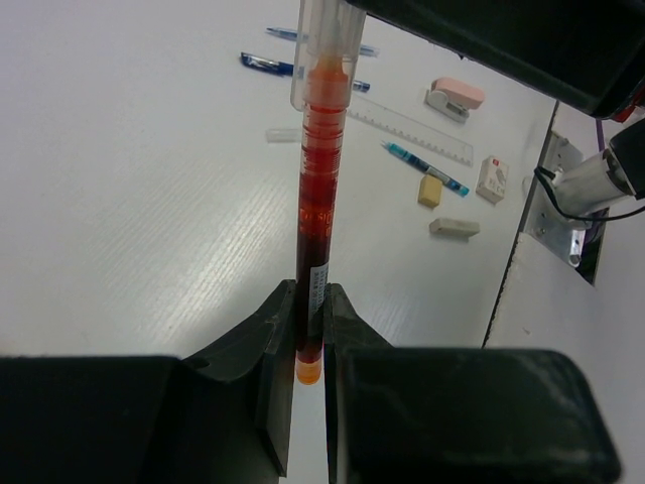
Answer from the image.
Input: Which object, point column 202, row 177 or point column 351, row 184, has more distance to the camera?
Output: point column 351, row 184
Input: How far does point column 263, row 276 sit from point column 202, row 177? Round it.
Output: 11 cm
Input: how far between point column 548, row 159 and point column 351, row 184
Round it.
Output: 32 cm
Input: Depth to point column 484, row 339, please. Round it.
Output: 41 cm
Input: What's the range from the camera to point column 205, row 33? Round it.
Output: 41 cm
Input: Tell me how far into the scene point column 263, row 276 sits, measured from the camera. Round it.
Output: 35 cm
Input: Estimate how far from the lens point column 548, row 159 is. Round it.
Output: 55 cm
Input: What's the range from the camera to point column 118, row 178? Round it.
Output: 33 cm
